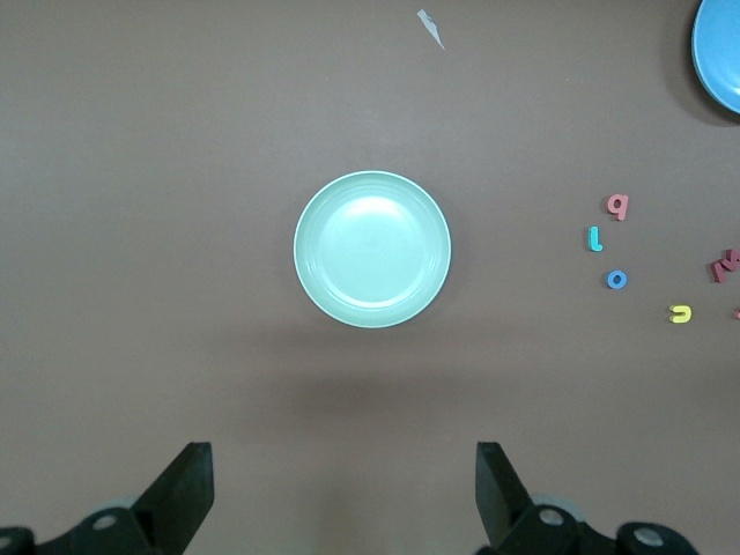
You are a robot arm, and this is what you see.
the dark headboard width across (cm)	Can't see any dark headboard
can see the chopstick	No
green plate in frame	Yes
